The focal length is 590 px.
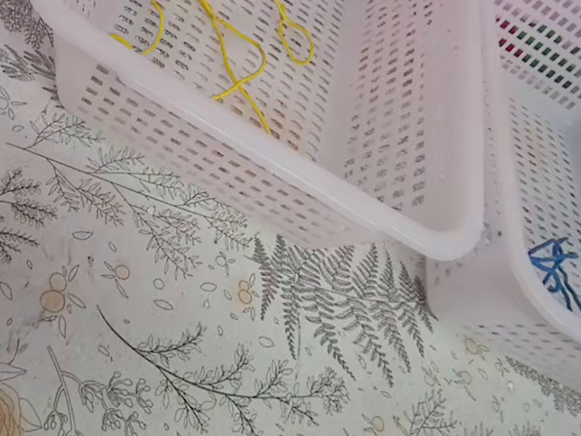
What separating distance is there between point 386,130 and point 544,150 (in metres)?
0.26

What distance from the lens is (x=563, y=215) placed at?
0.59 meters

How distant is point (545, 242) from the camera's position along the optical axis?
1.784 feet

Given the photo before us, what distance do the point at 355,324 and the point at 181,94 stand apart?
0.21 metres

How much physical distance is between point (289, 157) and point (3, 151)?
6.36 inches

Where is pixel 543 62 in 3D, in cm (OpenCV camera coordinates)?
(23.9, -14.5, 61.9)

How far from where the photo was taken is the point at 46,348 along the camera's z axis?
28.3cm

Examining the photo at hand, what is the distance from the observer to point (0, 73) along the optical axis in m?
0.32

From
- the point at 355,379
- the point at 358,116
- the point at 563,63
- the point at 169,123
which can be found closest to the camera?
the point at 169,123

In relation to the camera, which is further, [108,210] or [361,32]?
[361,32]

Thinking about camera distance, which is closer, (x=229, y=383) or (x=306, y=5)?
(x=229, y=383)

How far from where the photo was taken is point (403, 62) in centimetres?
44.7

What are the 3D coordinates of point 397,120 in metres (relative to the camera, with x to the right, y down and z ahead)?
(0.069, -0.063, 0.416)

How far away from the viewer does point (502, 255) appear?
35.2cm

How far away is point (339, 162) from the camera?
0.43 meters

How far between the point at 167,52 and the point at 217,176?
0.11 metres

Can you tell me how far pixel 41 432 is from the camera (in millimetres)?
270

